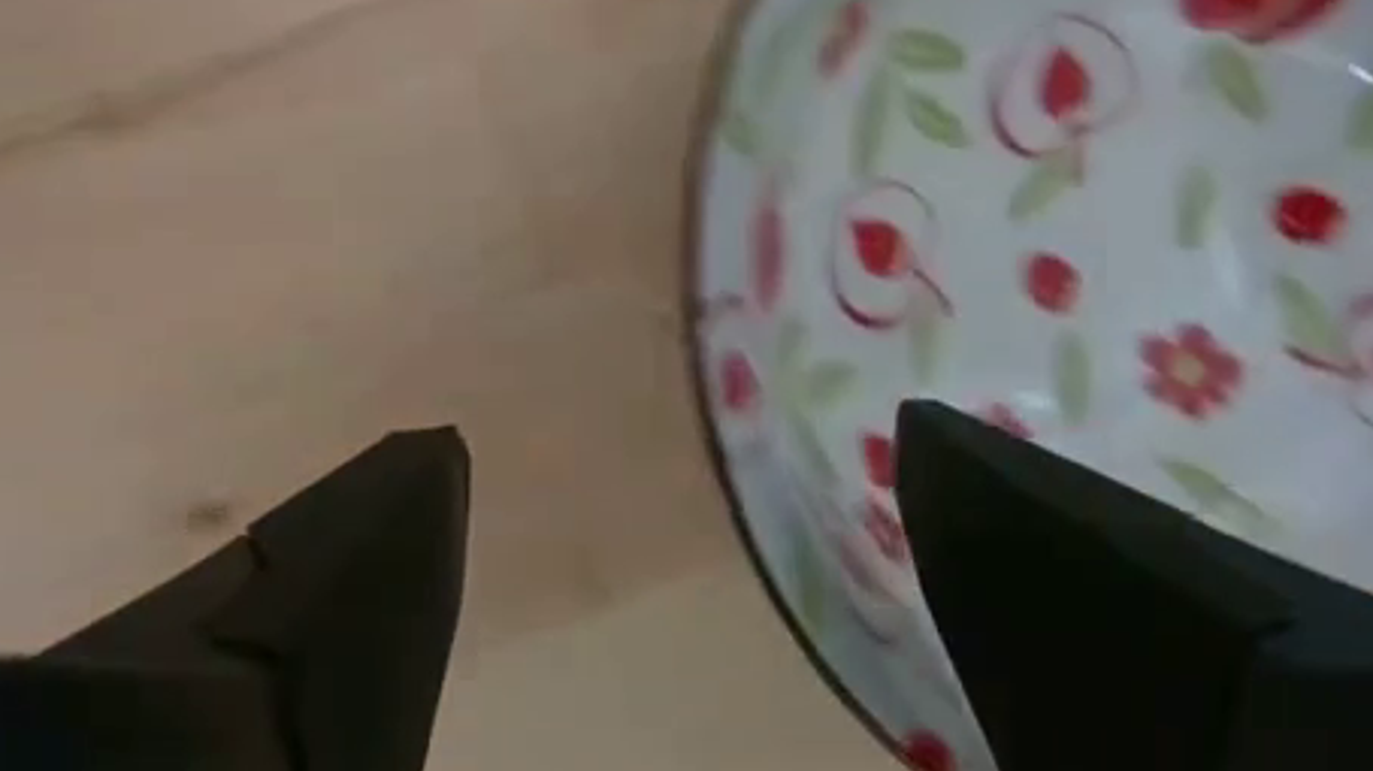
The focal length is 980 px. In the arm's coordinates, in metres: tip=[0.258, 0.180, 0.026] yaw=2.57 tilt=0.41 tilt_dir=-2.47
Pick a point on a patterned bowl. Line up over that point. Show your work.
Patterned bowl: at (1123, 146)
Spot straight below the gripper: (672, 438)
Error right in the picture ≈ 0.066 m
Error up in the picture ≈ 0.036 m
Picture right, in the arm's axes = (cos(yaw), sin(yaw)) = (cos(2.57), sin(2.57)) = (-0.841, 0.541)
Picture up, in the arm's axes = (-sin(yaw), cos(yaw)) = (-0.541, -0.841)
Move = error right * picture right + error up * picture up = 0.066 * (-0.841, 0.541) + 0.036 * (-0.541, -0.841) = (-0.075, 0.005) m
Target = tip + move = (0.258, 0.180) + (-0.075, 0.005) = (0.183, 0.185) m
Length of the move = sqrt((-0.075)^2 + 0.005^2) = 0.075 m
Lined up already (within 0.02 m)? 0.075 >= 0.02, so no
